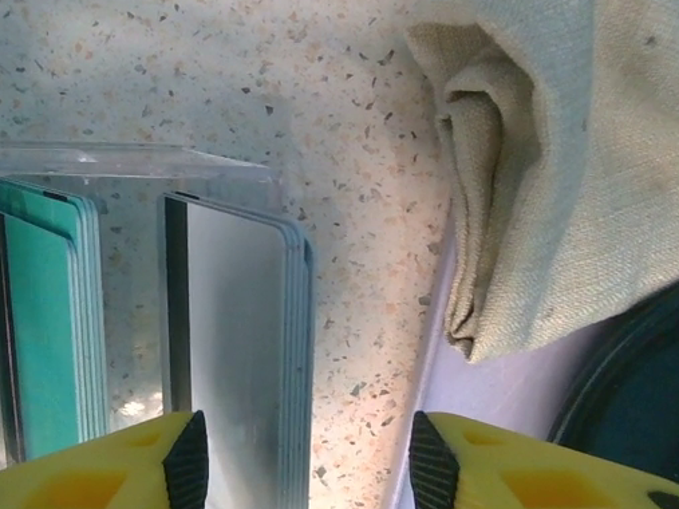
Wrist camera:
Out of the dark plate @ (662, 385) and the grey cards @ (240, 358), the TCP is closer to the grey cards.
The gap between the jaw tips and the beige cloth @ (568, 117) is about 8.0 centimetres.
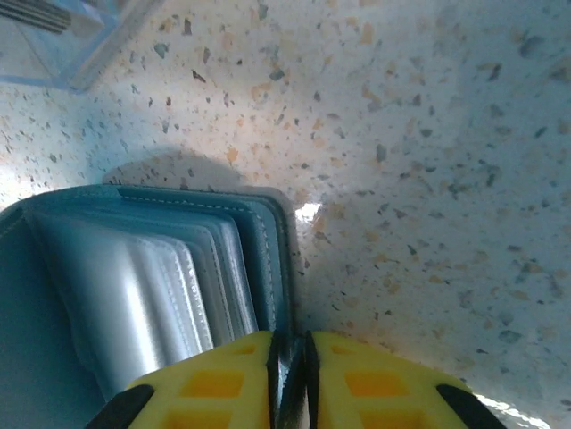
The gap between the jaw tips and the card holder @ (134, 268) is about 4.7 centimetres.
